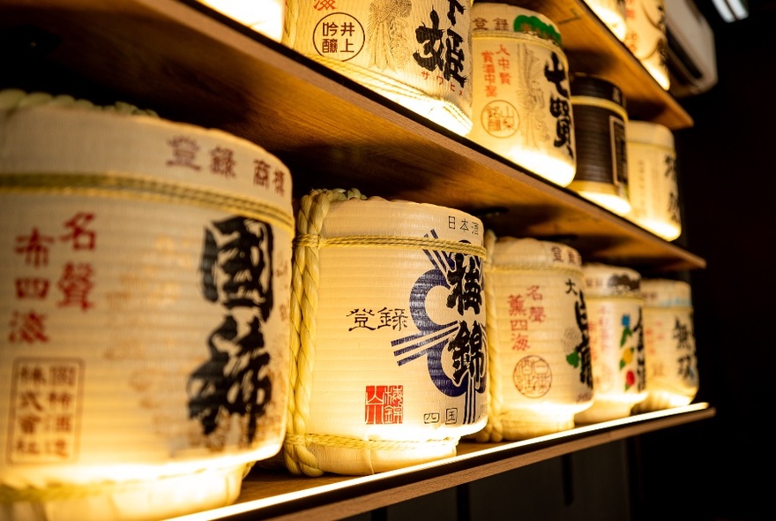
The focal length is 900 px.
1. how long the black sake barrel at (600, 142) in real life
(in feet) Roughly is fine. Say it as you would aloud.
one foot
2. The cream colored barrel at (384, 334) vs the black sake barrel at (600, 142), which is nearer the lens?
the cream colored barrel
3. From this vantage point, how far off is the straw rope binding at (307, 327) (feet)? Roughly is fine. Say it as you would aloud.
four feet
